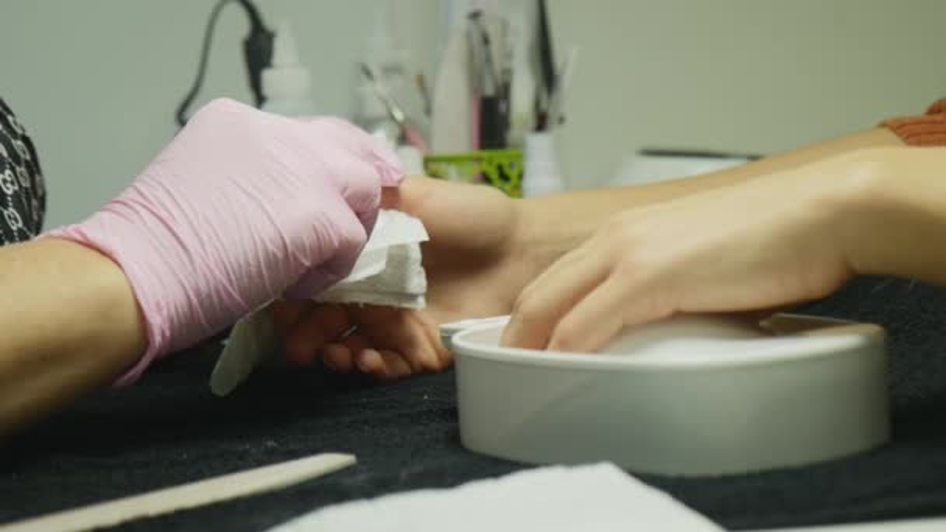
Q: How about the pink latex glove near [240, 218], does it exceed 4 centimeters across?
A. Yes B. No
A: A
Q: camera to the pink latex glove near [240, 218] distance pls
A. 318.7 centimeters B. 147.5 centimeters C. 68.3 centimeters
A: C
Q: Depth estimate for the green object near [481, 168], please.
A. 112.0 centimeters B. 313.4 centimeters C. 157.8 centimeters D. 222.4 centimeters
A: A
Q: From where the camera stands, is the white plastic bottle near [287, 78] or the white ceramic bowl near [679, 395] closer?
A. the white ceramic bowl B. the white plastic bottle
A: A
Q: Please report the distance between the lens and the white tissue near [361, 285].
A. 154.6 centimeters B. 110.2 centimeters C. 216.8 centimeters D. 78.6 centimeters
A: D
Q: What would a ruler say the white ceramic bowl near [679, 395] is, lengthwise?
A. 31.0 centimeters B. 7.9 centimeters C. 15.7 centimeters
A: C
